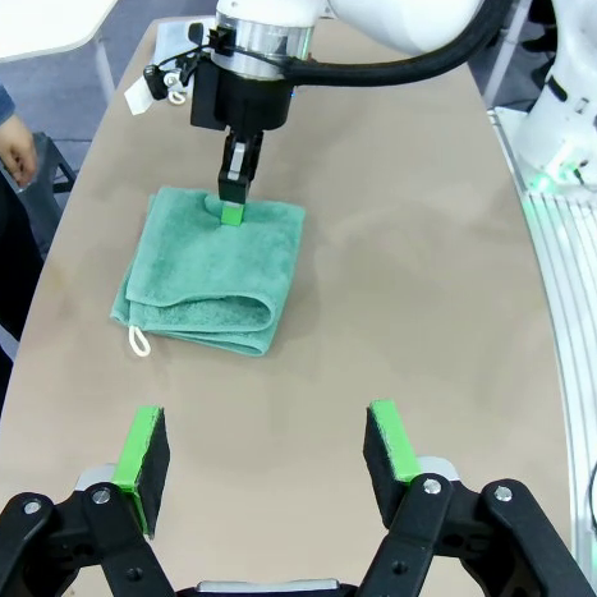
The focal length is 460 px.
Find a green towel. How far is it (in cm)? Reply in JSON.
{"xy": [206, 280], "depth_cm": 47.3}
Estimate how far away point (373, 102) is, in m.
0.65
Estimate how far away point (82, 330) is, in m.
0.47
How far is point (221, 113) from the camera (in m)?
0.40
